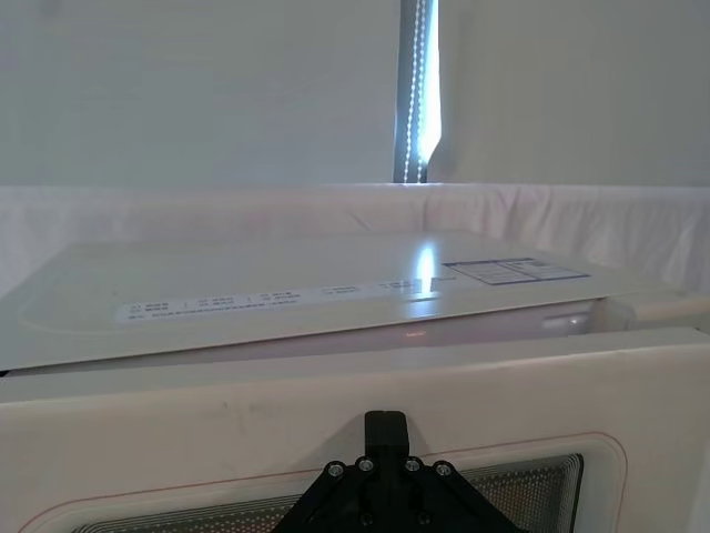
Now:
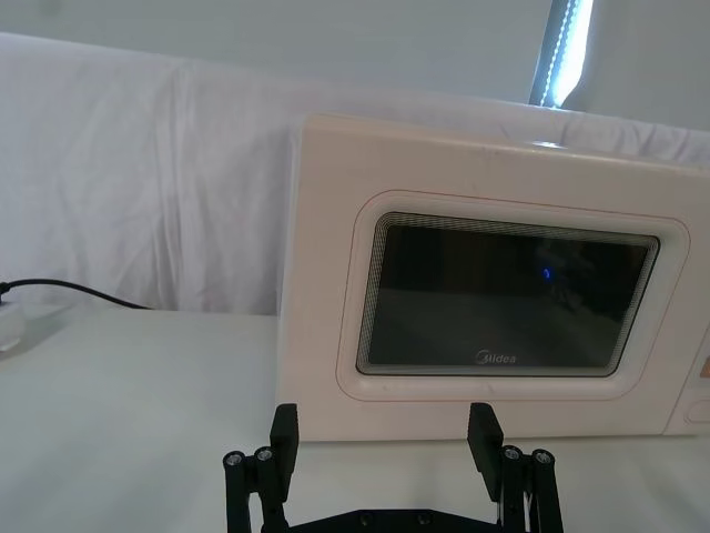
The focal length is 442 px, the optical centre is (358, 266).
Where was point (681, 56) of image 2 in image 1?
[532, 104]
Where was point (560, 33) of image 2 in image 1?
[412, 92]
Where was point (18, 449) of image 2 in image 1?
out of view
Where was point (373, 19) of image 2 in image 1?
[201, 96]
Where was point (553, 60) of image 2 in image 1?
[409, 120]
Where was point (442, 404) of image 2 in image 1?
out of view
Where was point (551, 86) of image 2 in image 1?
[413, 145]
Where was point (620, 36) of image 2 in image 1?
[472, 89]
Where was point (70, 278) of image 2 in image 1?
out of view
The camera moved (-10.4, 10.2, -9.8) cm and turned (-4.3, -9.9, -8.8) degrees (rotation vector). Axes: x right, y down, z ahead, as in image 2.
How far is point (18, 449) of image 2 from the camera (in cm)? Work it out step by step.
In image 1: out of view, so can't triangulate
Estimated depth: about 31.2 cm
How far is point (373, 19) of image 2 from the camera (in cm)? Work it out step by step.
In image 1: (201, 96)
Lens distortion: small
Corrected for the turn = (201, 96) rotated by (4.3, 9.9, 8.8) degrees = (308, 48)
Shift in x = 308 - 373 = -65 px
Pixels from centre = 308 - 358 = -50 px
Depth = (focal length * move right - pixels from centre * move ahead) / shift = (442 * (-10.4) - (-50) * (-9.8)) / (-65) = (-4596.8 - 490) / (-65) = -5086.8 / (-65) = 78.3 cm
